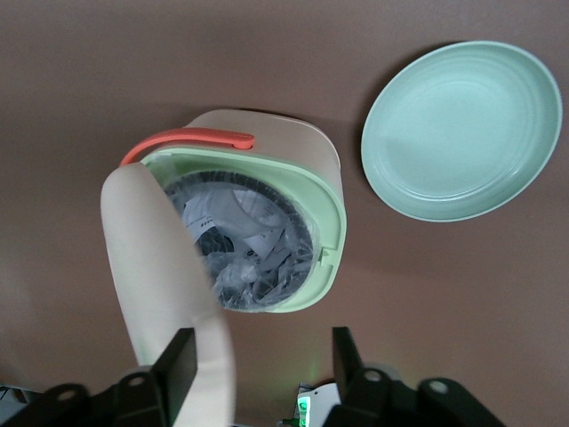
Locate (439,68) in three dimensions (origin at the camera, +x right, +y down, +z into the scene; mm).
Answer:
(153, -147, 344)

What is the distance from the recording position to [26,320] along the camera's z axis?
66.2 centimetres

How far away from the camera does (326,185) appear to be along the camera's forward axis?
26.1cm

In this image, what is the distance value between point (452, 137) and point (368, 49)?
136mm

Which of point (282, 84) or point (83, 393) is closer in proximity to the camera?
point (83, 393)

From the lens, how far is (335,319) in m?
0.56

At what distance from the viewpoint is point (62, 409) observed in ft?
0.30

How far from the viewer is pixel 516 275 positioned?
477 millimetres

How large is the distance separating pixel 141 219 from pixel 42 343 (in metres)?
0.71

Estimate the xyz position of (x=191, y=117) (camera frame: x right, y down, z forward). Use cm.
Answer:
(-11.7, -11.6, 41.3)

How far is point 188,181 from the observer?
0.27 m

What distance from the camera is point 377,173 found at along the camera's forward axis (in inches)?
15.98

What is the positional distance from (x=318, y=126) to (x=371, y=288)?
262mm

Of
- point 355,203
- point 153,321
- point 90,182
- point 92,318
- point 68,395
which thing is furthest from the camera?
point 92,318

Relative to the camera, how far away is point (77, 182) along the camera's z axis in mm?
482

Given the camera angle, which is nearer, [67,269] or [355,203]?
[355,203]

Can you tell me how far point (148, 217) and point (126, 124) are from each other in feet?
0.94
